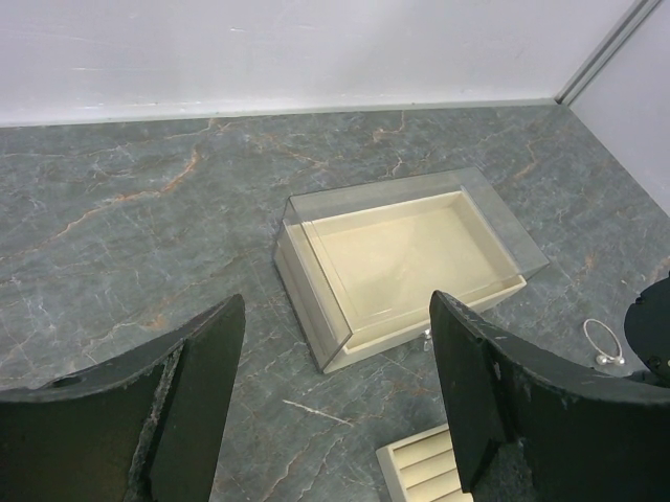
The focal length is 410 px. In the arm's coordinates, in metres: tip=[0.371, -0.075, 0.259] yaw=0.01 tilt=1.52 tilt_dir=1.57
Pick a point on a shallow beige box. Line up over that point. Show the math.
Shallow beige box: pixel (417, 464)
Going straight down, the gripper lands at: (266, 445)
Gap right in the picture ≈ 0.131 m
Gap up in the picture ≈ -0.010 m
Picture right, in the arm's axes = (cos(yaw), sin(yaw)) = (cos(0.01), sin(0.01)) = (1.000, 0.010)
Picture up, in the arm's axes = (-sin(yaw), cos(yaw)) = (-0.010, 1.000)
Move = gap right * picture right + gap up * picture up = 0.131 * (1.000, 0.010) + (-0.010) * (-0.010, 1.000) = (0.131, -0.009) m
Target = tip + move = (0.371, -0.075) + (0.131, -0.009) = (0.502, -0.084) m
Length of the move = sqrt(0.131^2 + (-0.009)^2) = 0.131 m
Lined up before moving (within 0.02 m)? 0.131 >= 0.02, so no
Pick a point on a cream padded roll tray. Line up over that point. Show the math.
Cream padded roll tray: pixel (363, 253)
Going straight down, the gripper lands at: (266, 445)
Gap right in the picture ≈ 0.078 m
Gap up in the picture ≈ 0.180 m
Picture right, in the arm's axes = (cos(yaw), sin(yaw)) = (cos(0.01), sin(0.01)) = (1.000, 0.010)
Picture up, in the arm's axes = (-sin(yaw), cos(yaw)) = (-0.010, 1.000)
Move = gap right * picture right + gap up * picture up = 0.078 * (1.000, 0.010) + 0.180 * (-0.010, 1.000) = (0.076, 0.181) m
Target = tip + move = (0.371, -0.075) + (0.076, 0.181) = (0.447, 0.106) m
Length of the move = sqrt(0.076^2 + 0.181^2) = 0.196 m
Lined up before moving (within 0.02 m)? 0.196 >= 0.02, so no
